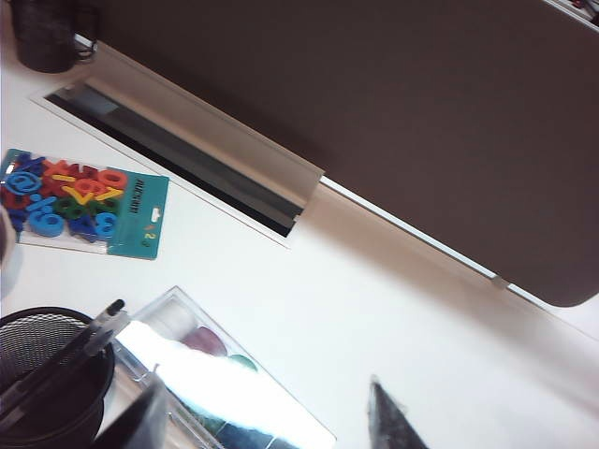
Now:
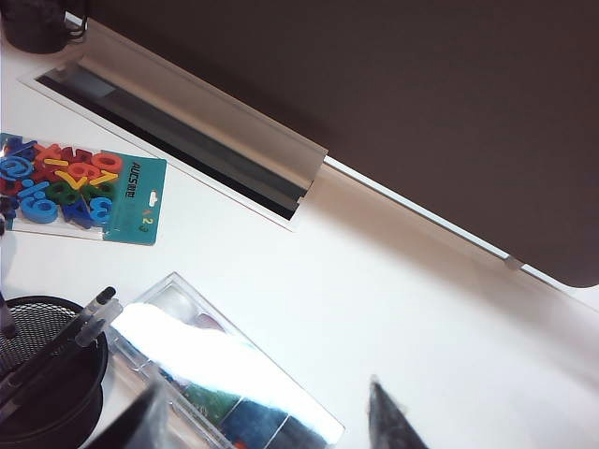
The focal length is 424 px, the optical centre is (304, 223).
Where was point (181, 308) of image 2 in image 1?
[181, 321]
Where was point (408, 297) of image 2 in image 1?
[399, 315]
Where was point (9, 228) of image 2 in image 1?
[17, 241]
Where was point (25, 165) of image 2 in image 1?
[33, 180]
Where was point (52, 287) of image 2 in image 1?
[59, 299]
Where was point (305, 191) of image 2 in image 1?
[301, 209]
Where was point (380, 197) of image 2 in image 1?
[374, 217]
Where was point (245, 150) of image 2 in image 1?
[245, 169]
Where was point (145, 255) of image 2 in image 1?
[146, 270]
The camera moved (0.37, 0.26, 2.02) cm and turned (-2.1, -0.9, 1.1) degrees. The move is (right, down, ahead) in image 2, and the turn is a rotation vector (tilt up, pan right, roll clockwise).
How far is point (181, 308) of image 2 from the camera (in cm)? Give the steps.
In image 1: (181, 321)
Lens distortion: small
Corrected for the turn = (181, 321) rotated by (2.1, 0.9, -1.1) degrees = (191, 307)
Shift in x = 191 - 181 = 10 px
Pixels from centre = 191 - 304 = -113 px
Depth = (focal length × move right - pixels from centre × move ahead) / shift = (424 × 0.37 - (-113) × 2.02) / 10 = (156.88 - (-228.26)) / 10 = 385.14 / 10 = 38.5 cm
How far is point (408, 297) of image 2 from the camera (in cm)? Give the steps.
In image 1: (399, 315)
Lens distortion: small
Corrected for the turn = (399, 315) rotated by (2.1, 0.9, -1.1) degrees = (407, 297)
Shift in x = 407 - 408 = -1 px, too small to triangulate
Depth ≈ 52.6 cm
